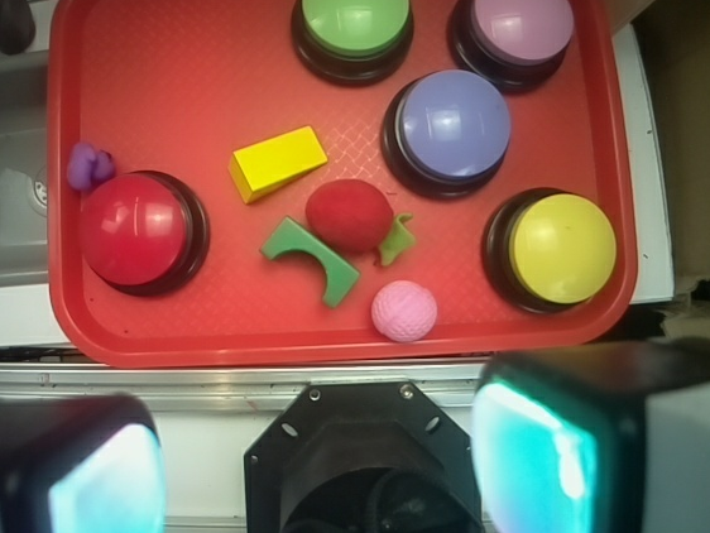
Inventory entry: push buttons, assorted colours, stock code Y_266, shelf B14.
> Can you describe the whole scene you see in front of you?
A red tray holds several round, colourful push buttons with black bases, along with some small toys and blocks. Below the tray there is a metal rail and a black bracket-like part, and your two gripper fingers show at the lower corners with a bright cyan glow.
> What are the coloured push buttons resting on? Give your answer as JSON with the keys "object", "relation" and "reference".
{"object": "coloured push buttons", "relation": "on", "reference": "red tray"}
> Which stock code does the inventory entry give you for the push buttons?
Y_266
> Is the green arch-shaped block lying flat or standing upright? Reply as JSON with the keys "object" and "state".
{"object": "green arch-shaped block", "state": "lying flat"}
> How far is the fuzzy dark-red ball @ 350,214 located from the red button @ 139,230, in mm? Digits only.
131
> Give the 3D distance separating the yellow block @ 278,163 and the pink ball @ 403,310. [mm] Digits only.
127
